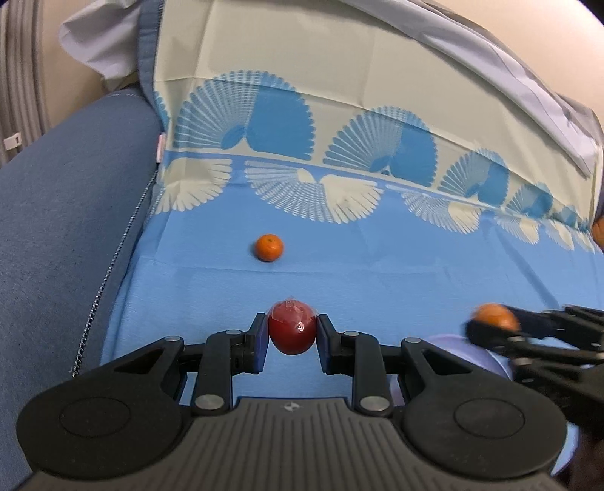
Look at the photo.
In reality, the small orange is 1.6 inches wide.
When the dark blue armrest and the blue cloth are compared by distance to the camera, the closer is the dark blue armrest.
Comparing the small orange with the red fruit, the nearer to the camera is the red fruit.
